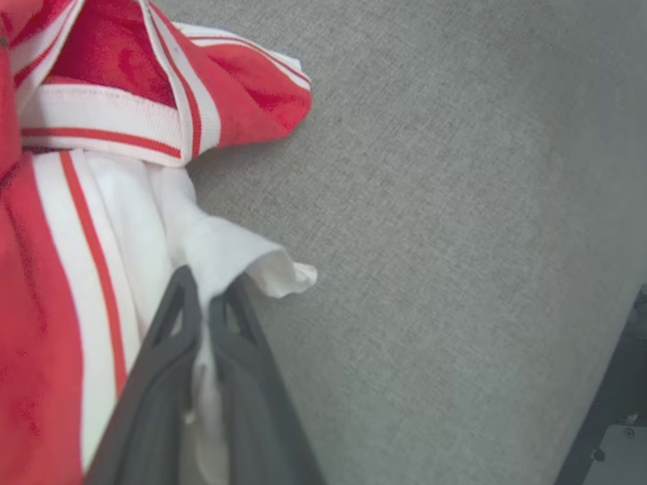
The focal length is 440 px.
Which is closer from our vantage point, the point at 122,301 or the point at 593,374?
the point at 122,301

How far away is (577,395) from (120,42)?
22.6 centimetres

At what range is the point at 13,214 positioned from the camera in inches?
4.27

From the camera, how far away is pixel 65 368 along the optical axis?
10.3 cm

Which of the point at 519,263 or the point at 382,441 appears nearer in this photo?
the point at 382,441

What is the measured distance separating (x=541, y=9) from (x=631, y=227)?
120mm

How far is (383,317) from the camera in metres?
0.183

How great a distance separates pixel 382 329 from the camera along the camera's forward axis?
181 mm

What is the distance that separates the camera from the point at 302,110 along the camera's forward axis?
19.3cm

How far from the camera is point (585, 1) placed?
25.9cm

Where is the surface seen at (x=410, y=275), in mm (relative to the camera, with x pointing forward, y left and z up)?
(191, -34, -13)

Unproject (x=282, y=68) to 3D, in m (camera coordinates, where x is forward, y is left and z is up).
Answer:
(0.191, 0.018, 0.076)

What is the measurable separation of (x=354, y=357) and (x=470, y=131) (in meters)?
0.117

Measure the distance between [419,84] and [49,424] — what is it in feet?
0.674

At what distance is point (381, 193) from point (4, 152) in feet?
0.476

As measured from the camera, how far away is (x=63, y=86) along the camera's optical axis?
13.1 cm

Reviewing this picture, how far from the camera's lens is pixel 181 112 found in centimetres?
14.4

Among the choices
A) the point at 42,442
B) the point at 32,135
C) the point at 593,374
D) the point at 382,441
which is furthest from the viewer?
the point at 593,374

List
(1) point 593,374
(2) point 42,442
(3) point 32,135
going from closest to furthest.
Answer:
1. (2) point 42,442
2. (3) point 32,135
3. (1) point 593,374

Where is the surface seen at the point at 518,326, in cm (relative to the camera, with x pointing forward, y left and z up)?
(19.7, -7.7, -3.4)

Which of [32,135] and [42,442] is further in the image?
[32,135]

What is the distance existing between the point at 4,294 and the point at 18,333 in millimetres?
11

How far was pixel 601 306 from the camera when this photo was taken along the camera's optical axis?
211 millimetres
